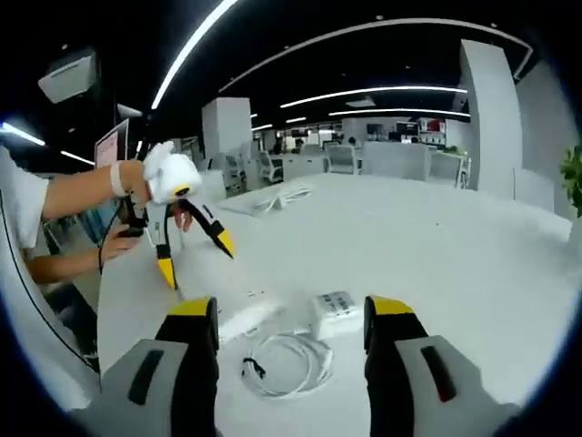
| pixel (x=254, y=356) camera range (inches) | 5.4 |
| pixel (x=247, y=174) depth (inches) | 154.9 |
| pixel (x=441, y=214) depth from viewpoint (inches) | 15.8 |
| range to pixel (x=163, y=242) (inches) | 8.9 |
